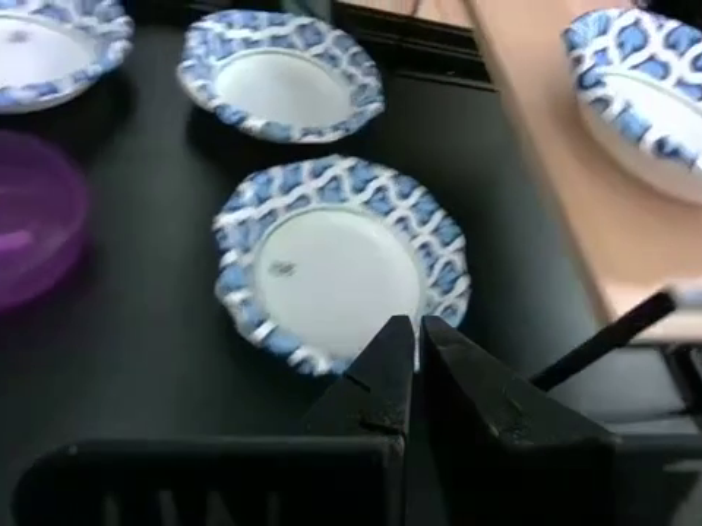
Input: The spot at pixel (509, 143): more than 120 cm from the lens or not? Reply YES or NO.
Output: NO
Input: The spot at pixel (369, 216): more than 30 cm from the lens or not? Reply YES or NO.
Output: YES
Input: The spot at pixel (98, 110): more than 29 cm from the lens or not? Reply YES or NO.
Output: YES
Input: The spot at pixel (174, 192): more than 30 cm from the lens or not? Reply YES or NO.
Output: YES
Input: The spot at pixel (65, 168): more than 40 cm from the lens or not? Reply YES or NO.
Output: NO
